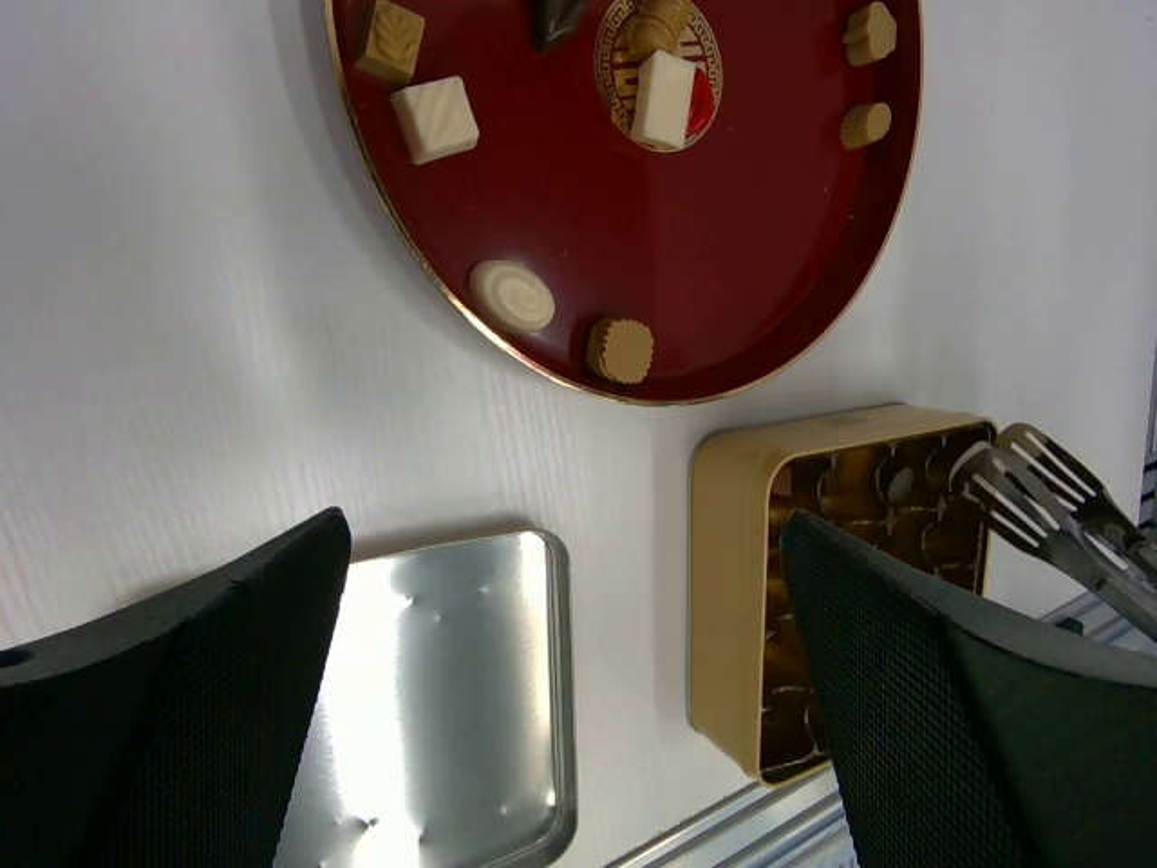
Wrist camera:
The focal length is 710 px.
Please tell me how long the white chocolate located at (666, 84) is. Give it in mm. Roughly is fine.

38 mm

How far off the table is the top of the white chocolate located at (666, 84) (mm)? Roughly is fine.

18 mm

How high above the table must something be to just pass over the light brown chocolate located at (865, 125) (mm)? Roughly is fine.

19 mm

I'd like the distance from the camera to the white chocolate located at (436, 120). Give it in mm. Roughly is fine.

263 mm

